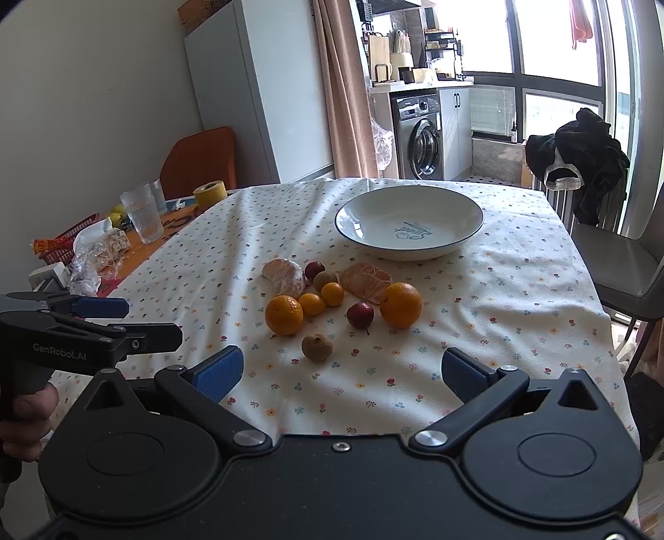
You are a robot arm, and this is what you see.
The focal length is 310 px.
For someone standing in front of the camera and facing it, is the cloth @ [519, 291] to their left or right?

left

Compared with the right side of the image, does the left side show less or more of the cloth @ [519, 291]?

less

